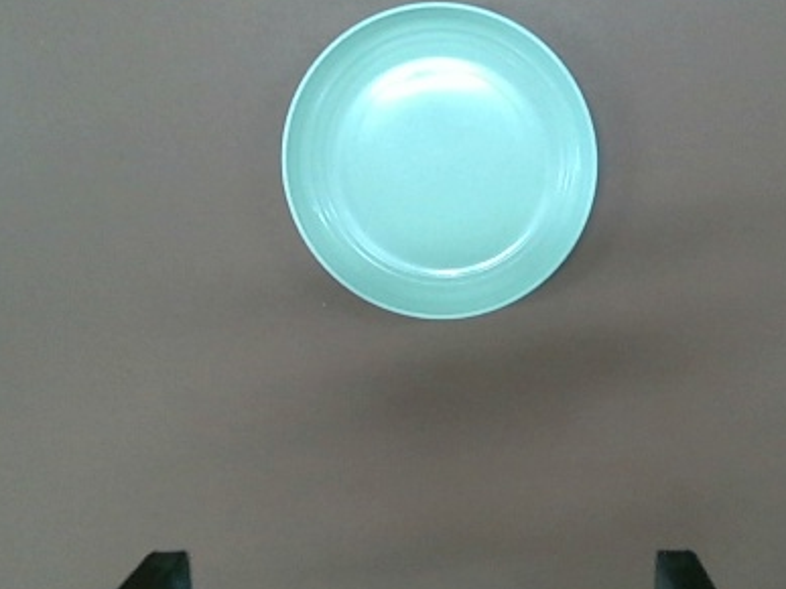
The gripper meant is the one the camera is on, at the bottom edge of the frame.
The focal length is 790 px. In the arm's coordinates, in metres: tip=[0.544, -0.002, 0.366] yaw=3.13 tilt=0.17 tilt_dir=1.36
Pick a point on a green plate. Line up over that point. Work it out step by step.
Green plate: pixel (439, 161)
Spot straight below the gripper: (477, 227)
Offset right in the image ~ -0.024 m
Offset up in the image ~ 0.044 m
Image right, in the arm's axes = (cos(yaw), sin(yaw)) = (cos(3.13), sin(3.13)) = (-1.000, 0.012)
Image up, in the arm's axes = (-sin(yaw), cos(yaw)) = (-0.012, -1.000)
Move = offset right * image right + offset up * image up = -0.024 * (-1.000, 0.012) + 0.044 * (-0.012, -1.000) = (0.023, -0.044) m
Goal = tip + move = (0.544, -0.002) + (0.023, -0.044) = (0.567, -0.046) m
Distance to move = sqrt(0.023**2 + (-0.044)**2) = 0.050 m
Lined up before the move (within 0.02 m)? 0.050 >= 0.02, so no
